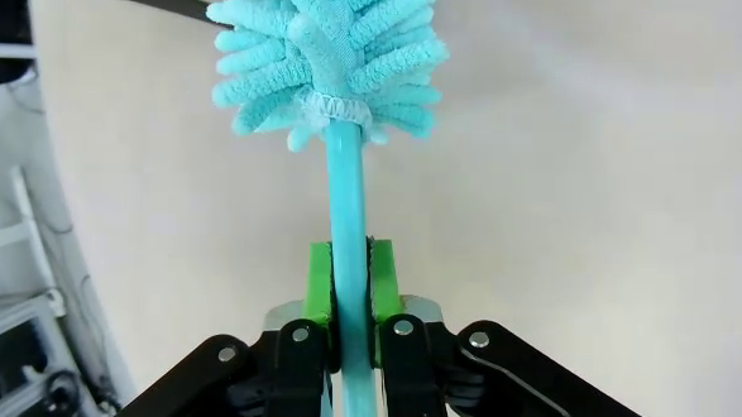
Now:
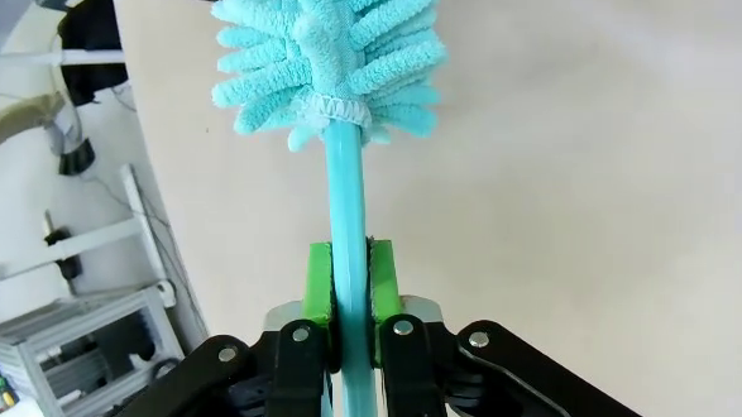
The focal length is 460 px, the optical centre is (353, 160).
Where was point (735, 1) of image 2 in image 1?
[673, 47]
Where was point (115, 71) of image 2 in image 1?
[11, 66]
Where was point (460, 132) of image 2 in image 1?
[396, 158]
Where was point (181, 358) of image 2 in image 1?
[75, 369]
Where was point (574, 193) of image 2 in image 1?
[507, 222]
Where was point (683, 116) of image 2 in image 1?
[615, 152]
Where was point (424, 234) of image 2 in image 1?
hidden
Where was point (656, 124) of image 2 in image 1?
[590, 158]
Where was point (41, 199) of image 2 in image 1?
out of view
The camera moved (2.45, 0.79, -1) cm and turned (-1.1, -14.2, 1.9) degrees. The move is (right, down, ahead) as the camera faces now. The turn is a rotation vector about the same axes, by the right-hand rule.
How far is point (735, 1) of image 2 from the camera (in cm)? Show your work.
Same point in image 1: (673, 47)
Lens distortion: too large to triangulate
Depth by eye ≈ 16.3 cm
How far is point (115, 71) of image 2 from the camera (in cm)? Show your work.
Same point in image 1: (11, 66)
Lens distortion: too large to triangulate
Depth by eye ≈ 147.2 cm
